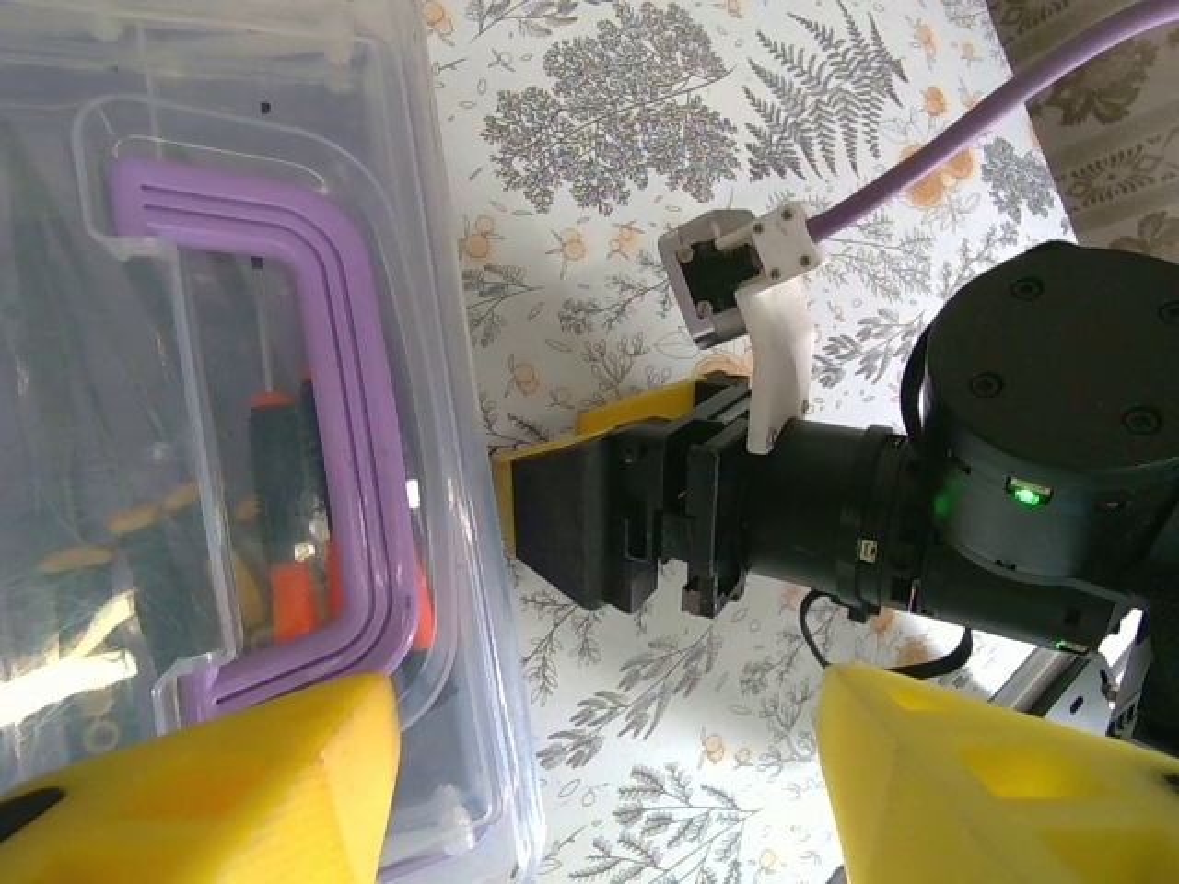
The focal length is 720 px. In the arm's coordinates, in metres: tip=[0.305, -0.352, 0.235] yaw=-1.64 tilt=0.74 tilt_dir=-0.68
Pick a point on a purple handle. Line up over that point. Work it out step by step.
Purple handle: at (350, 461)
Going straight down, the gripper lands at: (360, 597)
Offset right in the image: about -0.021 m
Offset up in the image: about 0.041 m
Image right, in the arm's axes = (cos(yaw), sin(yaw)) = (cos(-1.64), sin(-1.64)) = (-0.069, -0.998)
Image up, in the arm's axes = (-sin(yaw), cos(yaw)) = (0.998, -0.069)
Move = offset right * image right + offset up * image up = -0.021 * (-0.069, -0.998) + 0.041 * (0.998, -0.069) = (0.042, 0.018) m
Goal = tip + move = (0.305, -0.352) + (0.042, 0.018) = (0.347, -0.334) m
Distance to move = sqrt(0.042^2 + 0.018^2) = 0.046 m
Lined up before the move (within 0.02 m)? 0.046 >= 0.02, so no
